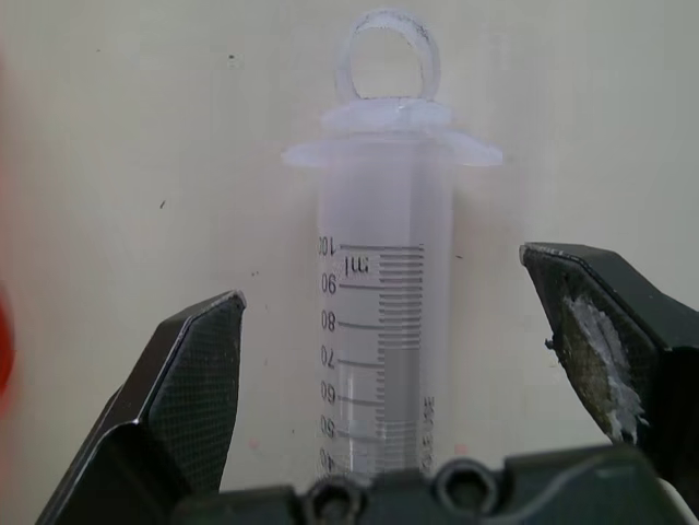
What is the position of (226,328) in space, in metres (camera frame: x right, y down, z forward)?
(-0.025, 0.015, 0.095)

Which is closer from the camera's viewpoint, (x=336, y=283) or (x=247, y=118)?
(x=336, y=283)

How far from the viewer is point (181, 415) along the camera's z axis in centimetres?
6.9

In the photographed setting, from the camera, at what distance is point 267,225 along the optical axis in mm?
136

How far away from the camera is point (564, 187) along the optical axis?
122mm

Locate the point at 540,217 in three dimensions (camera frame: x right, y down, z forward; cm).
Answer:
(5.6, -1.3, 12.2)

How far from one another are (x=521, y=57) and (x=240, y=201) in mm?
93

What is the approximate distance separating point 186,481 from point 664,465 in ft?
0.23

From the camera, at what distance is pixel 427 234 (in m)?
0.10

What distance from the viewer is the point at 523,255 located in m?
0.10

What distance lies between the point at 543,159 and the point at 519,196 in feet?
0.04

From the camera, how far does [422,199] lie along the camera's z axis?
0.10 metres

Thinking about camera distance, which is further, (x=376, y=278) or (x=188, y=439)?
(x=376, y=278)

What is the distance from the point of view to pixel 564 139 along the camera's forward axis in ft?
0.40

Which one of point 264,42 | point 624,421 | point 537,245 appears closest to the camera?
point 624,421

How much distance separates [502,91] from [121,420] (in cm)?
12.1

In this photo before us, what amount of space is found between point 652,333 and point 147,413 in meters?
0.07

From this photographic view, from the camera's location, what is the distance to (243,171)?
13.7 cm

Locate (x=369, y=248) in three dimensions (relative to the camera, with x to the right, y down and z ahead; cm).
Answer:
(0.6, -0.3, 10.1)

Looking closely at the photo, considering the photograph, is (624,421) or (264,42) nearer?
(624,421)

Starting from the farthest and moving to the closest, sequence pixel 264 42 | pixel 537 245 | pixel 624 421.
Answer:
pixel 264 42
pixel 537 245
pixel 624 421

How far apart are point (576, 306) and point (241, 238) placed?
96mm

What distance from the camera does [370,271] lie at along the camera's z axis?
102 millimetres
